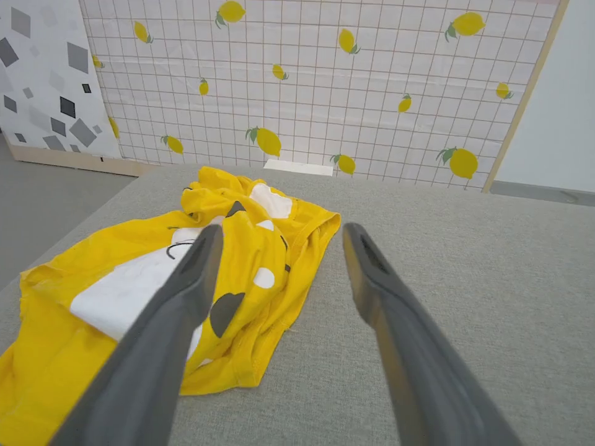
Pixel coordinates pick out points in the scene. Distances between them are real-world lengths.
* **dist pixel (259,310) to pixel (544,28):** 0.922m
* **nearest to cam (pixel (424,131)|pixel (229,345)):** pixel (229,345)
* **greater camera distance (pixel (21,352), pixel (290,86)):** pixel (290,86)
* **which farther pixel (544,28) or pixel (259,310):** pixel (544,28)
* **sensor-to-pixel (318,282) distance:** 0.279m
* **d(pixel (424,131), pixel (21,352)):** 0.942m
